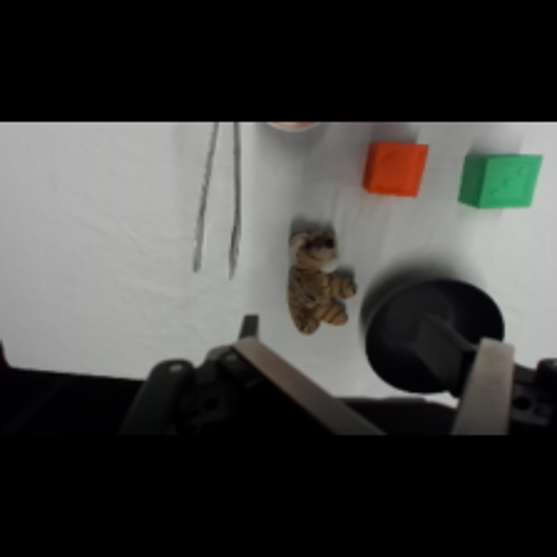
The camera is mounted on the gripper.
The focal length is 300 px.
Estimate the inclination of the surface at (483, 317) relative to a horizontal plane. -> About 56 deg.
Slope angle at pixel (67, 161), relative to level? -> About 0 deg.
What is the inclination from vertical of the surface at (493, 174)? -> About 89 deg.
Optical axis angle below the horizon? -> About 70 deg.
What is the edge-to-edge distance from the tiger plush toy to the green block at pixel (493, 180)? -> About 15.4 cm.
